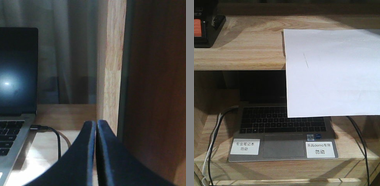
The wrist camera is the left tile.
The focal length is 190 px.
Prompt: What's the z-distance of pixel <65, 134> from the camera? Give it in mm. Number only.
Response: 423

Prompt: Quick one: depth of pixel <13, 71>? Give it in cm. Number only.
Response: 47.0

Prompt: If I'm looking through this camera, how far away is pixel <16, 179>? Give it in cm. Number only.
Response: 30.8

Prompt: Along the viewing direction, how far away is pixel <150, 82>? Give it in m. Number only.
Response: 0.470

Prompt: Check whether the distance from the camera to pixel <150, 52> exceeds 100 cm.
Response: no

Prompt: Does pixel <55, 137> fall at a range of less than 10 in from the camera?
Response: no

